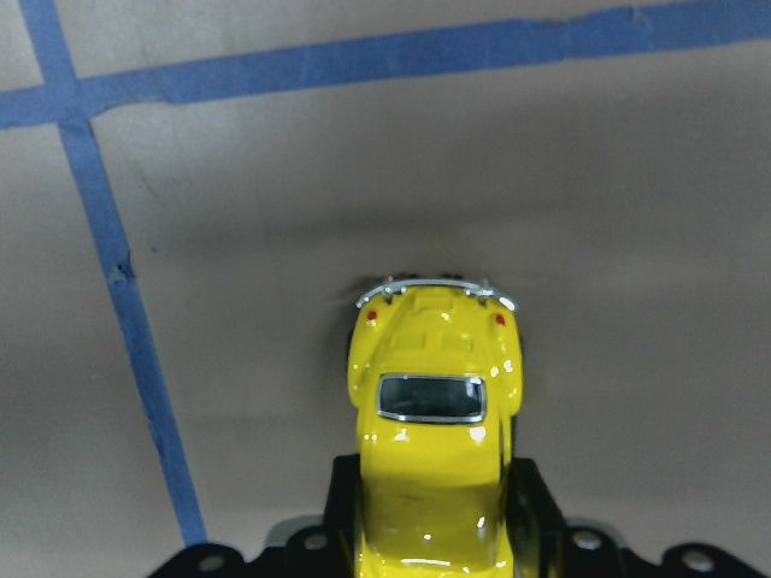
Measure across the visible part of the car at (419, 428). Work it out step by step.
Real span ≈ 3.9 cm
Endpoints: (357, 428), (512, 428)
Span in pixels = 512 - 357 = 155 px
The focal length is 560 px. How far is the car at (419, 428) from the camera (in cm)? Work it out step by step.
Depth = focal length · real span / span in pixels = 560 · 3.9 / 155 = 14.1 cm
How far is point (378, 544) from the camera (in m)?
0.14
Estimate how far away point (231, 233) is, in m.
0.16
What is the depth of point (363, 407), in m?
0.14
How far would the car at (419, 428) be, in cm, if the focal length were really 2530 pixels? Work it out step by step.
Depth = focal length · real span / span in pixels = 2530 · 3.9 / 155 = 63.7 cm
